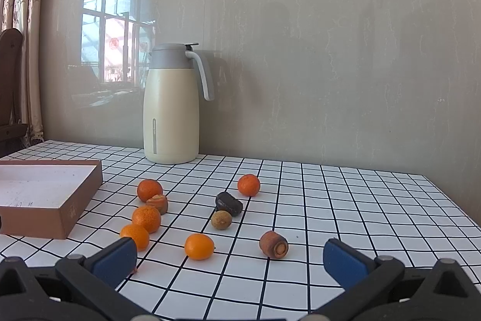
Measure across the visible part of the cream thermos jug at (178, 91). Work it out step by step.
True size: about 26.9 cm
Edge pixels: (178, 43), (178, 163)
Apparent size = 163 - 43 = 120 px
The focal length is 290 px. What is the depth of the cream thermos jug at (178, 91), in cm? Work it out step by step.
Depth = focal length * true size / apparent size = 290 * 26.9 / 120 = 65.0 cm
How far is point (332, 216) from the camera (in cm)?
43.9
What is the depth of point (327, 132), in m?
0.69
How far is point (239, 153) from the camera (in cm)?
75.0
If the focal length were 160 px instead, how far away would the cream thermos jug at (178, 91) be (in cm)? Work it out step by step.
Depth = focal length * true size / apparent size = 160 * 26.9 / 120 = 35.9 cm
